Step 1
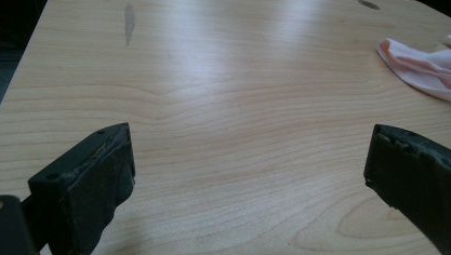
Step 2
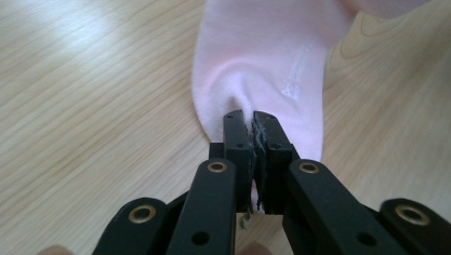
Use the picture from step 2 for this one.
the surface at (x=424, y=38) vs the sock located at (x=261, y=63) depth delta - 3 cm.
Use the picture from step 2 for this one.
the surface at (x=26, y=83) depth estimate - 13 cm.
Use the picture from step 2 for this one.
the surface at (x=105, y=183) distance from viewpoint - 11 cm.
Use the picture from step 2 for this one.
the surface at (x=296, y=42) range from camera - 14 cm.
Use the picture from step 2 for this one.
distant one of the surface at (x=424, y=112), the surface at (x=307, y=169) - The surface at (x=424, y=112).
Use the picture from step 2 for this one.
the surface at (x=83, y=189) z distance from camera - 11 cm.
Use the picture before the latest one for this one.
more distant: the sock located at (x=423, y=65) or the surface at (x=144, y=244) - The sock located at (x=423, y=65).
